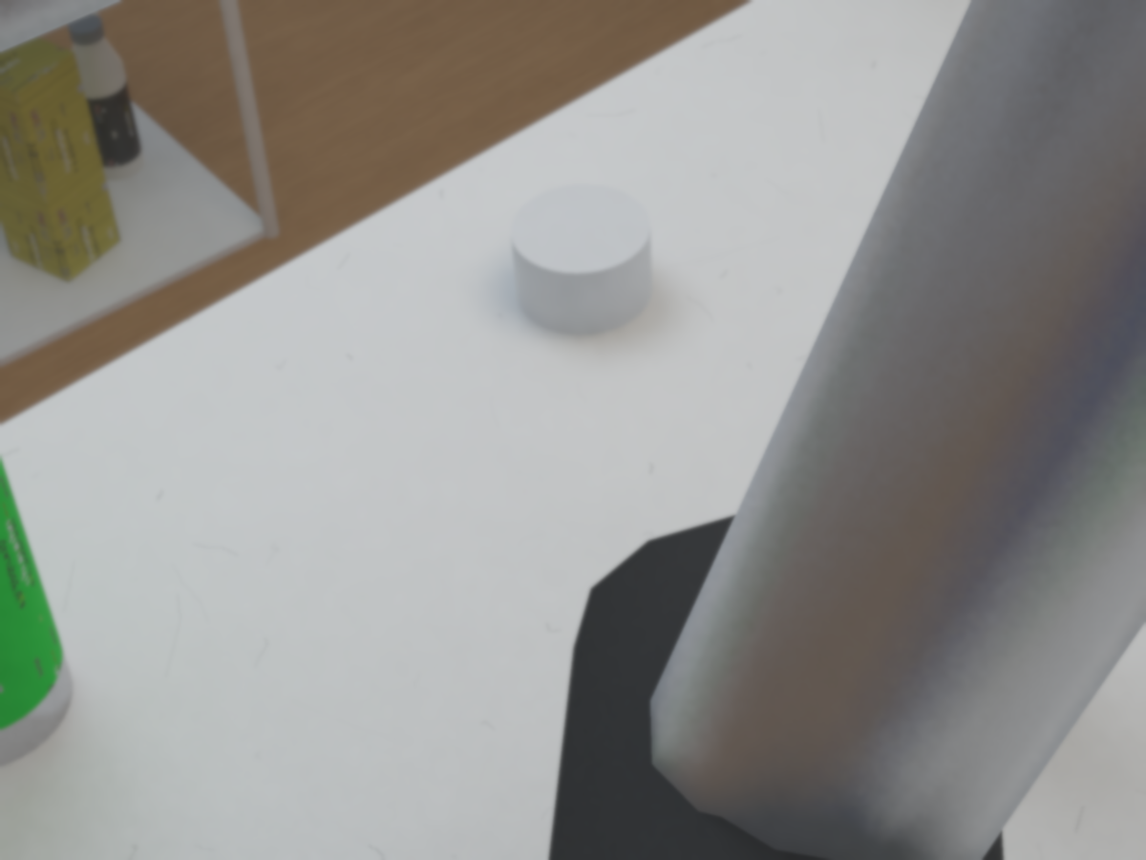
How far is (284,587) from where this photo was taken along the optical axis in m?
0.691

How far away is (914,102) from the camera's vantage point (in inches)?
33.64

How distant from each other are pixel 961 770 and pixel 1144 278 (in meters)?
0.118

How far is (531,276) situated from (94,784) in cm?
23.1

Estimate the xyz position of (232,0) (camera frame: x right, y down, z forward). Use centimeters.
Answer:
(-27.7, -34.9, 180.2)

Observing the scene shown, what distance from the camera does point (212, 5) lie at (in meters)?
2.246

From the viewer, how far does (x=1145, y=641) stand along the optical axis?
0.658 meters

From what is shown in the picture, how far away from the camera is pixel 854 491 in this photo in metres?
0.366

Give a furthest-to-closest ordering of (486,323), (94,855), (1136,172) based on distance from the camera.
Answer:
(486,323), (94,855), (1136,172)

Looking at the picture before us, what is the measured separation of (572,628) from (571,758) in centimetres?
20.3

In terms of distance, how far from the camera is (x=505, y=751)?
2.102 ft

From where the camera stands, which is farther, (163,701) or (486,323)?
(486,323)

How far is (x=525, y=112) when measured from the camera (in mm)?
2089

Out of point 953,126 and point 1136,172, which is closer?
point 1136,172

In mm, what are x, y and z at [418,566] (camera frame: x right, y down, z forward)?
(-48, 43, 694)

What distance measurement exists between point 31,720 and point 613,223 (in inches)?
10.32

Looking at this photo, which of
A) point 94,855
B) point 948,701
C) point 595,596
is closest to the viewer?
point 948,701

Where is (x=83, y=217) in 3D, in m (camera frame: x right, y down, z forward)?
(-0.422, -0.183, 1.914)

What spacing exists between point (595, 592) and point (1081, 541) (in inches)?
6.64

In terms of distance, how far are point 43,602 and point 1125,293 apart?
0.399 m

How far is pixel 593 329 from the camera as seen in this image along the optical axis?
766mm

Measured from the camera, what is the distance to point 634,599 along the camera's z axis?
482mm
